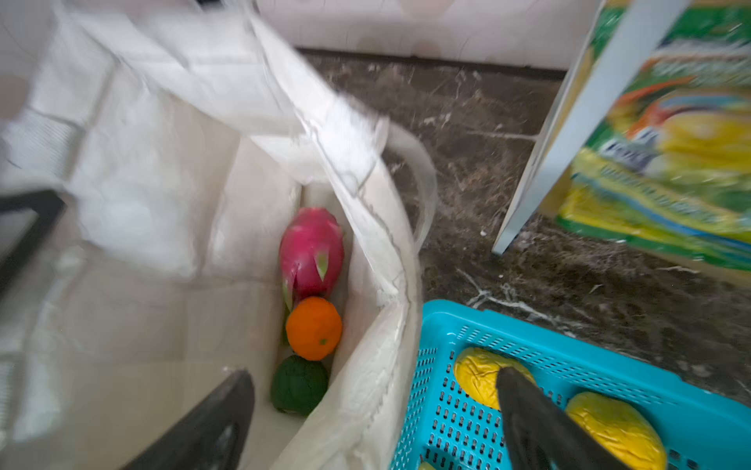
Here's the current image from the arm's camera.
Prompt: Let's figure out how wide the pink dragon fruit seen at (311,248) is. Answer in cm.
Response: 7.9 cm

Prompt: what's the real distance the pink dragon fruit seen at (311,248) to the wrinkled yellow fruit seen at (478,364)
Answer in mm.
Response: 222 mm

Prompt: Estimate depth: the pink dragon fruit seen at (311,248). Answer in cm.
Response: 32.0 cm

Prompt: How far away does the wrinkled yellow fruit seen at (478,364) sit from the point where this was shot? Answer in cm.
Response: 27.5 cm

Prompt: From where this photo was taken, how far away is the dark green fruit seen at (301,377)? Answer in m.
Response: 0.309 m

